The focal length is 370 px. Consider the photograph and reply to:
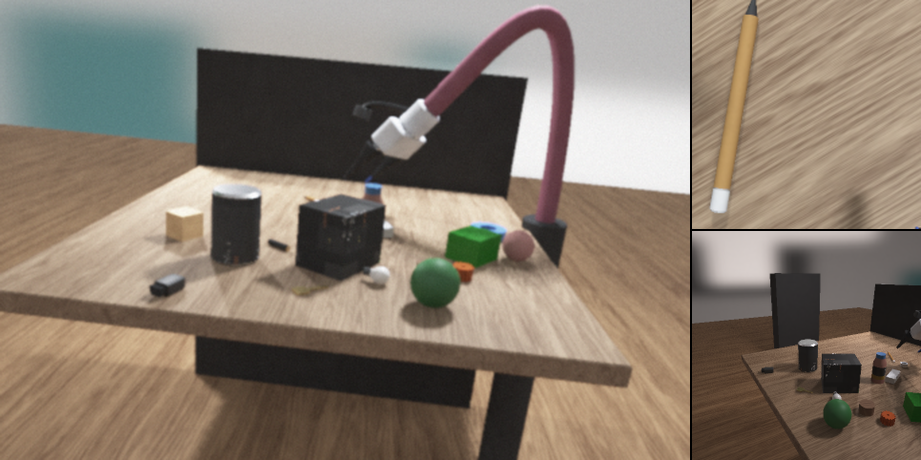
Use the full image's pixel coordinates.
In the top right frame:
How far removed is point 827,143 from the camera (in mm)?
186

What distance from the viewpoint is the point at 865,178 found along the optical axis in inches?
7.13

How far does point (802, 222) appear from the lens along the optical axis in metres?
0.182

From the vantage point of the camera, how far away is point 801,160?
186 millimetres

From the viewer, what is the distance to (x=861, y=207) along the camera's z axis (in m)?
0.179

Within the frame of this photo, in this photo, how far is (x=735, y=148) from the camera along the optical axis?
0.186 metres

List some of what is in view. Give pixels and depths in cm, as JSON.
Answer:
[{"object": "pen", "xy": [735, 110], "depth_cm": 18.7}]

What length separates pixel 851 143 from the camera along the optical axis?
0.185 metres
